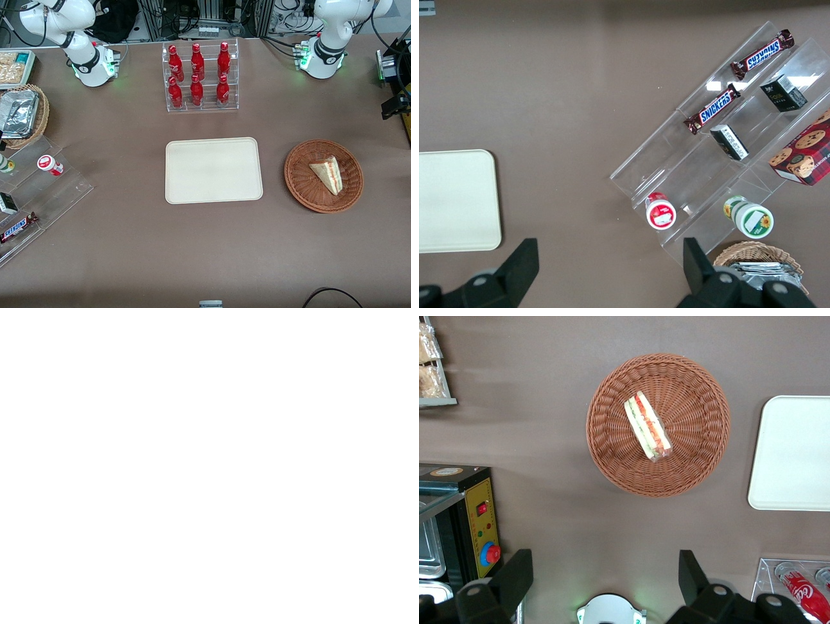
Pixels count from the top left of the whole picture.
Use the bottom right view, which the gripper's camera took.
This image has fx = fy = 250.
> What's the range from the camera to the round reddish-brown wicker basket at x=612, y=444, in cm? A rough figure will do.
57 cm
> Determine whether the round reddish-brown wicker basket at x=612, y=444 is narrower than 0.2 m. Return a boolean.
false
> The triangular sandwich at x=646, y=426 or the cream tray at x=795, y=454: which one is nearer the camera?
the triangular sandwich
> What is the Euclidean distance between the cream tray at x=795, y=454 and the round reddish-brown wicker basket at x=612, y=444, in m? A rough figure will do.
0.42 m
